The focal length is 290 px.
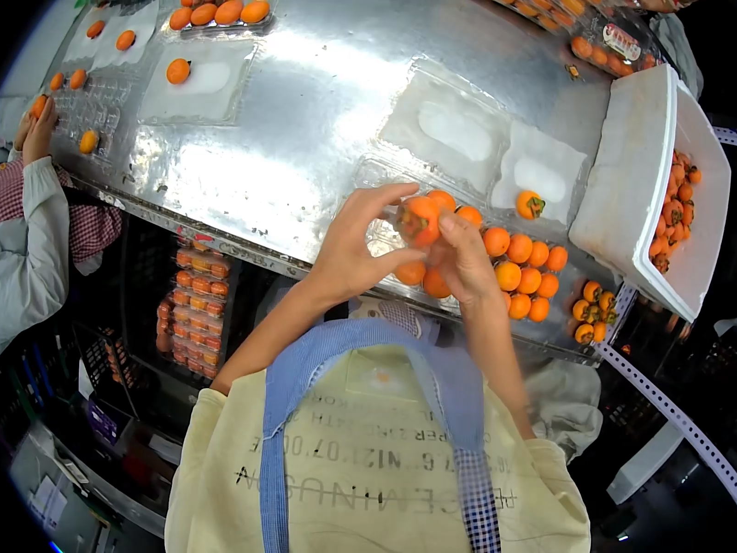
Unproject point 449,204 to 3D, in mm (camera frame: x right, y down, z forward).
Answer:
(118, -106, 398)

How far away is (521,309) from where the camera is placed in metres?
0.464

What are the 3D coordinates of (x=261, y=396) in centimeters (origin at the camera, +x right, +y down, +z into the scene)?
(-10.5, 11.4, 24.3)

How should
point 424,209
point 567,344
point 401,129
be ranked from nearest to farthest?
point 424,209
point 401,129
point 567,344

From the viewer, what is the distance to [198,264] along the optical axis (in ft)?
1.773

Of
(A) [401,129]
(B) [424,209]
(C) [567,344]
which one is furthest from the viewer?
(C) [567,344]

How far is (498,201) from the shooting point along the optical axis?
0.407 m

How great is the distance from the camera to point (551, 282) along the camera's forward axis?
0.461 metres

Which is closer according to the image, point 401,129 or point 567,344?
point 401,129

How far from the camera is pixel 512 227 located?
1.473 ft

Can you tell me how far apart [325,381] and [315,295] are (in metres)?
0.083

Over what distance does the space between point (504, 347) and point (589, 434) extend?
28.28 inches

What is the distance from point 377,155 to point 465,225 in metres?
0.195

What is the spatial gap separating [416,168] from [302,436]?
0.383m

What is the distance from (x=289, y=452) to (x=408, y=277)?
0.307m

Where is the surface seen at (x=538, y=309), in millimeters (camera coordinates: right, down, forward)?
(320, 63, 466)

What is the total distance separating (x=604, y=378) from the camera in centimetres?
92.9

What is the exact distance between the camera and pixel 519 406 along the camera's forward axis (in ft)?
1.049

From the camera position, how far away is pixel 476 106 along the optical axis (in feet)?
1.243

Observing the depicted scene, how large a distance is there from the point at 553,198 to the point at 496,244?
0.174m

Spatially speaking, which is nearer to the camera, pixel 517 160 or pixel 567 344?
pixel 517 160

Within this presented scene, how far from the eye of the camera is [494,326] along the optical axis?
0.999 ft
